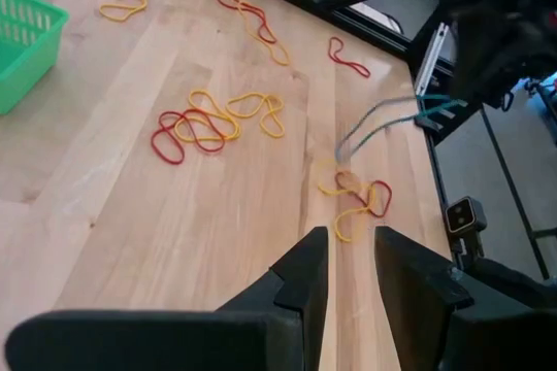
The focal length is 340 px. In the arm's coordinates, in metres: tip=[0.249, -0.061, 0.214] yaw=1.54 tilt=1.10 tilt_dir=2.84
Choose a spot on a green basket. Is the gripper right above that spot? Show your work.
Green basket: at (25, 21)
Where the gripper would land: below the picture
Gap right in the picture ≈ -0.238 m
Gap up in the picture ≈ 0.269 m
Picture right, in the arm's axes = (cos(yaw), sin(yaw)) = (cos(1.54), sin(1.54)) = (0.031, 1.000)
Picture up, in the arm's axes = (-sin(yaw), cos(yaw)) = (-1.000, 0.031)
Move = gap right × picture right + gap up × picture up = -0.238 × (0.031, 1.000) + 0.269 × (-1.000, 0.031) = (-0.276, -0.230) m
Target = tip + move = (0.249, -0.061) + (-0.276, -0.230) = (-0.027, -0.291) m
Distance to move = √((-0.276)² + (-0.230)²) = 0.359 m
Lined up (within 0.02 m)? 0.359 ≥ 0.02, so no
